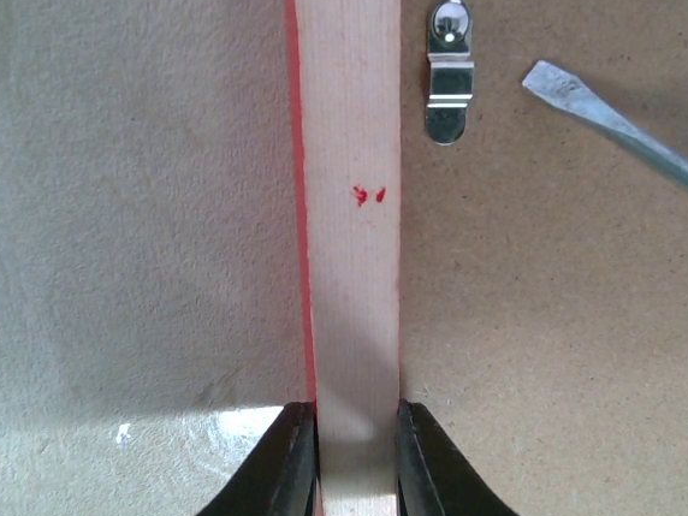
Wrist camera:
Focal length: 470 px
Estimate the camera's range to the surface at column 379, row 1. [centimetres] About 6.7 centimetres.
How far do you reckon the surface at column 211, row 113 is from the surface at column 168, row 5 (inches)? Estimated: 0.7 inches.
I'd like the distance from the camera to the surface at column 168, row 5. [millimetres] Looks like 80 millimetres.
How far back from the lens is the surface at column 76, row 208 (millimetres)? Somewhere near 86 millimetres.
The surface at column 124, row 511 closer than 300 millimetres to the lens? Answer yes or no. Yes.
